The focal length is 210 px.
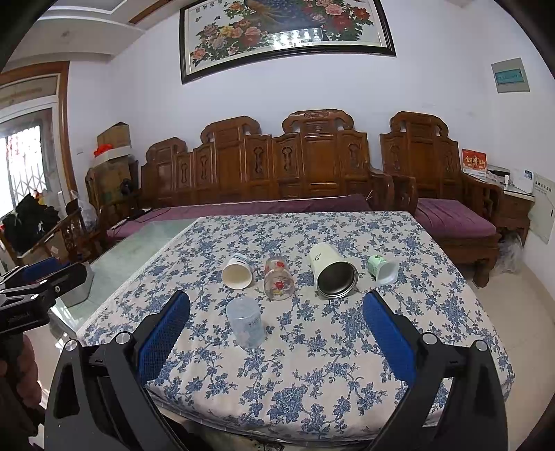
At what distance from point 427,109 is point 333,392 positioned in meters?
1.852

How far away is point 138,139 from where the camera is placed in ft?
5.862

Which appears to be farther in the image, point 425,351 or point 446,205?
point 446,205

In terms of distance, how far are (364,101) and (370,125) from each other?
0.193 m

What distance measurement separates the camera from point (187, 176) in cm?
174.0

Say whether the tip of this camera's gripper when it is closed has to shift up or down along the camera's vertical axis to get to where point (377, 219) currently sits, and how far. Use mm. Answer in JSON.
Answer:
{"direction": "up", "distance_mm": 94}

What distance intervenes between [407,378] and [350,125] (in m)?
1.611

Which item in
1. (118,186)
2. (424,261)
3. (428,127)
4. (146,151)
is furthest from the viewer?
(146,151)

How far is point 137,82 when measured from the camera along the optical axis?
1.500 m

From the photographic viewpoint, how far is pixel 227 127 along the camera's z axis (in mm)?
1541

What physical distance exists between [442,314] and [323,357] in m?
0.269

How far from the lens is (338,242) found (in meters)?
0.658

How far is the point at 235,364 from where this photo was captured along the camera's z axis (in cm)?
31.2

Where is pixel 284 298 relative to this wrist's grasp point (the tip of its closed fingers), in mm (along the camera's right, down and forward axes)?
(16, 106, 326)

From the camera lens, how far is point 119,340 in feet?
0.204

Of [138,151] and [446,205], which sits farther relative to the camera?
[138,151]

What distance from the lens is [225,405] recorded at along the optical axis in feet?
0.776

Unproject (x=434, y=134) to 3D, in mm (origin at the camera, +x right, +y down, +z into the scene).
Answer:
(1212, -761, 1165)

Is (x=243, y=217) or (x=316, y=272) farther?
(x=243, y=217)

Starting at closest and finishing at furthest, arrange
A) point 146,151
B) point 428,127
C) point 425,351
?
1. point 425,351
2. point 428,127
3. point 146,151

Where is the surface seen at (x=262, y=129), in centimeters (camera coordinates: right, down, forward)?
(-10.6, -82.0, 153.1)

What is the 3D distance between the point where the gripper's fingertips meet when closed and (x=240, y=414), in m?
0.249

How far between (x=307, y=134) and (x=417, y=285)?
1.334m

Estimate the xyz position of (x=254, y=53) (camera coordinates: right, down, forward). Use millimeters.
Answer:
(-175, -1445, 1251)

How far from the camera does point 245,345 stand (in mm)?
339

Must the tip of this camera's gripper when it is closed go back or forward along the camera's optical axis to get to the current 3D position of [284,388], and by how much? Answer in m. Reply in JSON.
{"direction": "forward", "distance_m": 0.134}

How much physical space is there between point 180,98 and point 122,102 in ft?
3.076
